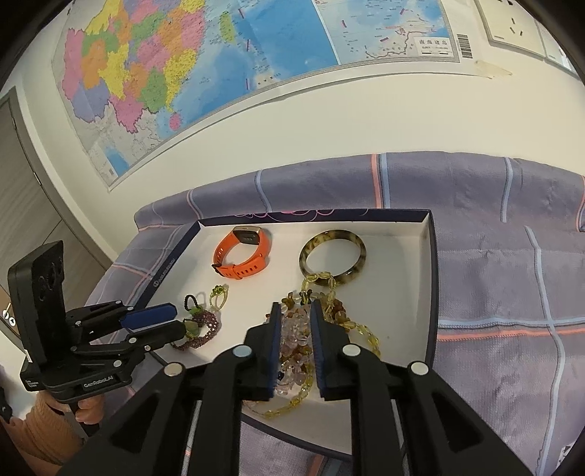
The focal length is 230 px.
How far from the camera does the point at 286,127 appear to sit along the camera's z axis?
10.08 inches

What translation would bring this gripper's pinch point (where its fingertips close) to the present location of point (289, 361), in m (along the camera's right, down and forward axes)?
(-0.004, 0.038, 0.014)

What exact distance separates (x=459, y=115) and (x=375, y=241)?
0.18 metres

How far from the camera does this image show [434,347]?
98 millimetres

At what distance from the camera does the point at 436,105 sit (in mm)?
165

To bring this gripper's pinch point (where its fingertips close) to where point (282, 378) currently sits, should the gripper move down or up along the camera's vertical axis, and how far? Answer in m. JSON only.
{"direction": "down", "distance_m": 0.050}

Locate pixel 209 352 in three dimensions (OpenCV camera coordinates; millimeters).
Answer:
(-77, 91, 181)

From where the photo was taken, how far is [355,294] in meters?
0.17

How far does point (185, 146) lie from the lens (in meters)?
0.33

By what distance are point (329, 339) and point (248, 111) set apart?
288 millimetres

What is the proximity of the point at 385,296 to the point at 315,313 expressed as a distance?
82mm

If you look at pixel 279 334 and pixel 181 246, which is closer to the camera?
pixel 279 334

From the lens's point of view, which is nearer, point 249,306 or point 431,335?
point 431,335

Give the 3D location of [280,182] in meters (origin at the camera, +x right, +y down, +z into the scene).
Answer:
(-0.018, -0.098, 0.297)

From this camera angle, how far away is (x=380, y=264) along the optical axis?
18.3 cm

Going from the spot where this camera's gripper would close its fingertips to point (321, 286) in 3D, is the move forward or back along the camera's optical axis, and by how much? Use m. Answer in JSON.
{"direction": "forward", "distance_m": 0.057}

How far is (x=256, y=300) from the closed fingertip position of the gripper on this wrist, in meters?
0.09

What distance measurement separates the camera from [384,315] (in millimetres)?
152

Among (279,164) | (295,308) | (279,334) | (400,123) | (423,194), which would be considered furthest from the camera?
(279,164)

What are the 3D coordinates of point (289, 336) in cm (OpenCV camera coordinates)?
(-0.3, 5.9, 15.4)

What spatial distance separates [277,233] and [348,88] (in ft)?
0.61

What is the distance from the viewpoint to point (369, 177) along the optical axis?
24.1cm

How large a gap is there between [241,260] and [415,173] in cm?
22.3

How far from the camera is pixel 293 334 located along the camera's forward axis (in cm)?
15.4

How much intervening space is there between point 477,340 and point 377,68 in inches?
10.30

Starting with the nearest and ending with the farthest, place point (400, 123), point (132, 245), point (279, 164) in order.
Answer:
point (400, 123), point (279, 164), point (132, 245)
